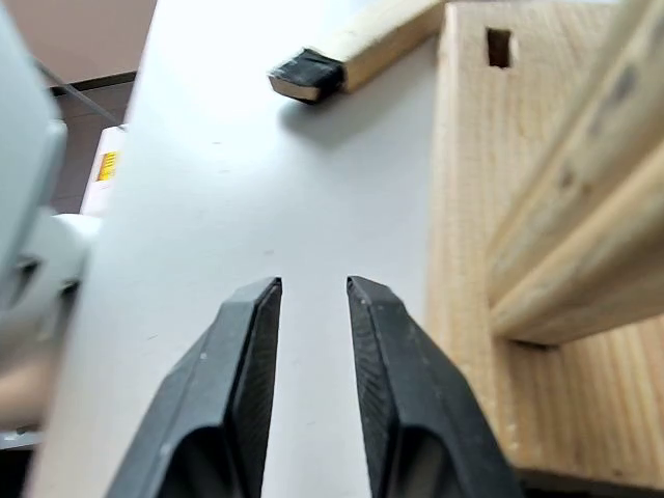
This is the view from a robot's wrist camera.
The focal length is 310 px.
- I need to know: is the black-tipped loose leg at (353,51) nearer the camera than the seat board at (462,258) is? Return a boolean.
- False
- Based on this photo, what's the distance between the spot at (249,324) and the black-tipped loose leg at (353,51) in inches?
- 7.6 inches
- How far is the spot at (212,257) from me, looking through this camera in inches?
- 6.0 inches
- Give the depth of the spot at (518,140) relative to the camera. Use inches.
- 5.2 inches
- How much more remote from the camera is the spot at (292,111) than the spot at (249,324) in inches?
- 5.1 inches
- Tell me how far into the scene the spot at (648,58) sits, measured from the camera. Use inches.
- 1.7 inches
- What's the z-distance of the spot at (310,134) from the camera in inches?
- 7.4 inches
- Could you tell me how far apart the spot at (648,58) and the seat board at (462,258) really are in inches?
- 2.8 inches
